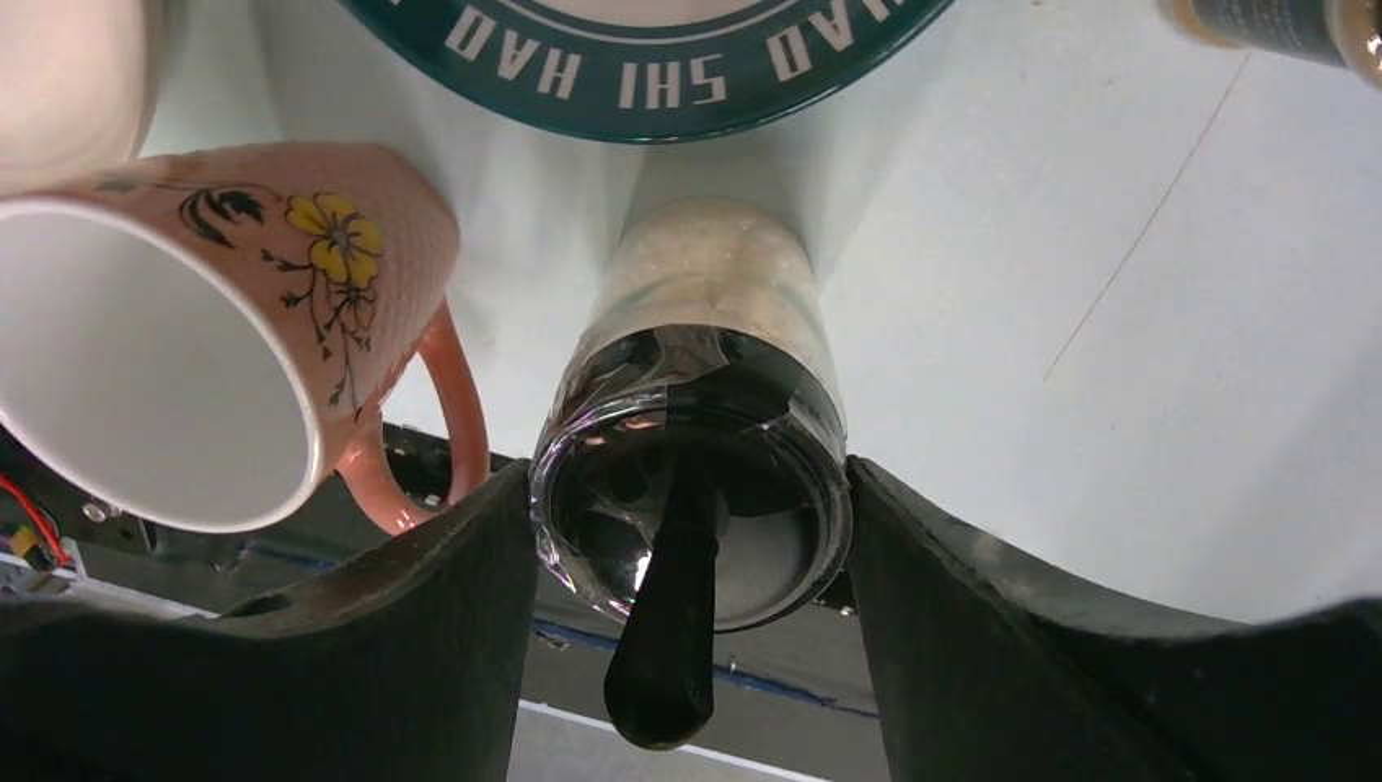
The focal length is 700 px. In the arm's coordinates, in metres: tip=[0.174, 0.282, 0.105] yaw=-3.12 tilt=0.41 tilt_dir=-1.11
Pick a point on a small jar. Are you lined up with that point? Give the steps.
Small jar: pixel (1307, 36)
Going straight down, the gripper lands at: (694, 474)
Gap right in the picture ≈ 0.103 m
Gap up in the picture ≈ 0.082 m
Picture right, in the arm's axes = (cos(yaw), sin(yaw)) = (cos(-3.12), sin(-3.12)) = (-1.000, -0.022)
Picture up, in the arm's axes = (-sin(yaw), cos(yaw)) = (0.022, -1.000)
Move = gap right * picture right + gap up * picture up = 0.103 * (-1.000, -0.022) + 0.082 * (0.022, -1.000) = (-0.101, -0.084) m
Goal = tip + move = (0.174, 0.282) + (-0.101, -0.084) = (0.073, 0.198) m
Length of the move = sqrt((-0.101)^2 + (-0.084)^2) = 0.131 m
Lined up (within 0.02 m)? 0.131 >= 0.02, so no
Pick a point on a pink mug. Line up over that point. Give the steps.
Pink mug: pixel (222, 277)
Going straight down, the gripper lands at: (694, 474)
Gap right in the picture ≈ -0.087 m
Gap up in the picture ≈ 0.043 m
Picture right, in the arm's axes = (cos(yaw), sin(yaw)) = (cos(-3.12), sin(-3.12)) = (-1.000, -0.022)
Picture up, in the arm's axes = (-sin(yaw), cos(yaw)) = (0.022, -1.000)
Move = gap right * picture right + gap up * picture up = -0.087 * (-1.000, -0.022) + 0.043 * (0.022, -1.000) = (0.088, -0.041) m
Goal = tip + move = (0.174, 0.282) + (0.088, -0.041) = (0.262, 0.241) m
Length of the move = sqrt(0.088^2 + (-0.041)^2) = 0.097 m
Lined up before the move (within 0.02 m)? 0.097 >= 0.02, so no
